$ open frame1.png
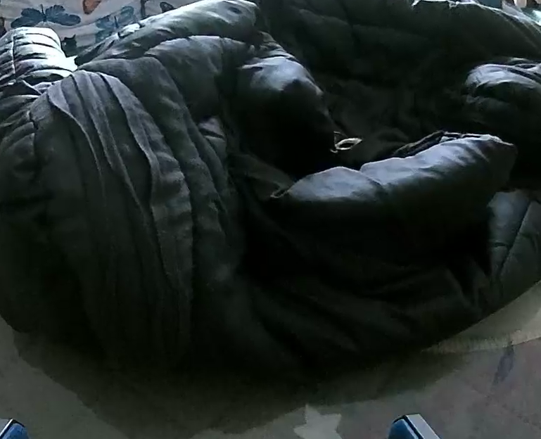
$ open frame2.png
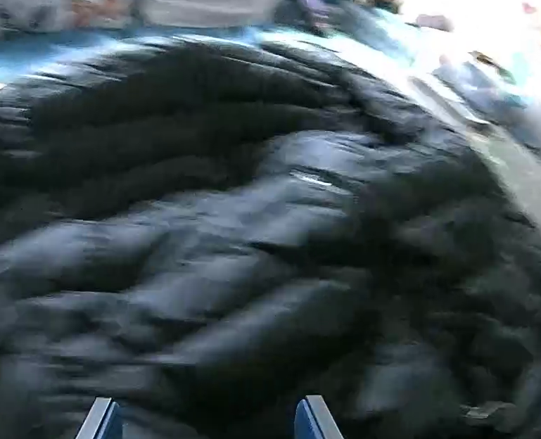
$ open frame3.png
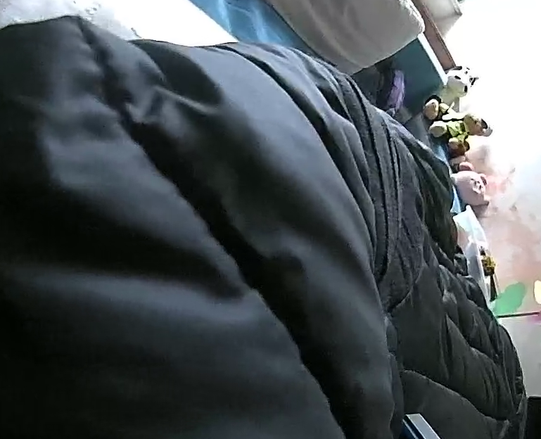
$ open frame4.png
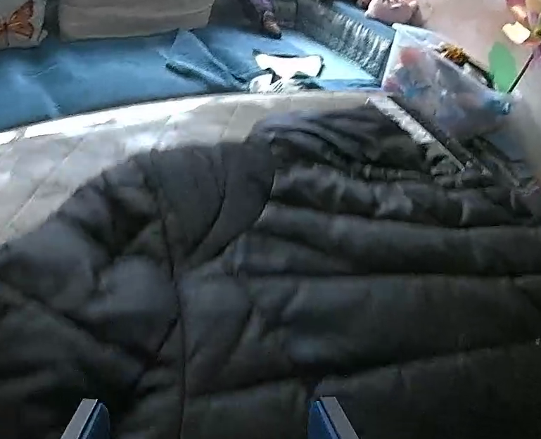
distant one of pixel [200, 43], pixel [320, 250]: Pixel [200, 43].
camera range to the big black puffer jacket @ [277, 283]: 19.0 centimetres.
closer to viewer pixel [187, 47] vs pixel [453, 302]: Pixel [453, 302].
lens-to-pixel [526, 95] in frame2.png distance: 140.5 centimetres.
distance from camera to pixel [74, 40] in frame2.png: 138.3 centimetres.
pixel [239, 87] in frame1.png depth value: 23.7 centimetres.
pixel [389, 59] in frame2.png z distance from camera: 172.6 centimetres.
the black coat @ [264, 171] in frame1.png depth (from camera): 22.7 centimetres.
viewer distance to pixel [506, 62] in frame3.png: 190.5 centimetres.
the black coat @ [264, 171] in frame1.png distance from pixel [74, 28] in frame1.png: 161.6 centimetres.
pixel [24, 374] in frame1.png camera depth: 21.0 centimetres.
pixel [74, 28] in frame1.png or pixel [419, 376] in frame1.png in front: Pixel [419, 376] in frame1.png.
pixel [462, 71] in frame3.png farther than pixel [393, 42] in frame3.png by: 39.8 centimetres.
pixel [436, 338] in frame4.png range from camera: 18.7 centimetres.
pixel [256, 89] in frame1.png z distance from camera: 23.5 centimetres.
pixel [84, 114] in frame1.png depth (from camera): 17.5 centimetres.
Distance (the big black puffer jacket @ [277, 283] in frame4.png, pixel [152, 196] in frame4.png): 7.7 centimetres.
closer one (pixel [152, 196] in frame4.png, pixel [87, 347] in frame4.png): Pixel [87, 347] in frame4.png.
